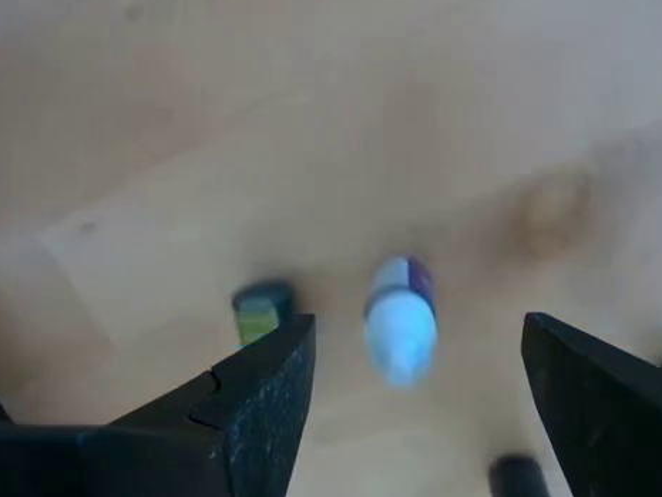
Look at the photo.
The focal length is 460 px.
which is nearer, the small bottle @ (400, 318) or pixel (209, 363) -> the small bottle @ (400, 318)
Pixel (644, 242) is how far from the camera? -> about 5.1 in
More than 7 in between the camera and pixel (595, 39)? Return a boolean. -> false
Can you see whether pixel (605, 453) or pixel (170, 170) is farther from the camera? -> pixel (170, 170)
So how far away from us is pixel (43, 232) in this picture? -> about 6.0 in
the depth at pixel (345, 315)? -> about 5.8 in
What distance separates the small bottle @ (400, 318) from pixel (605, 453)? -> about 2.0 in
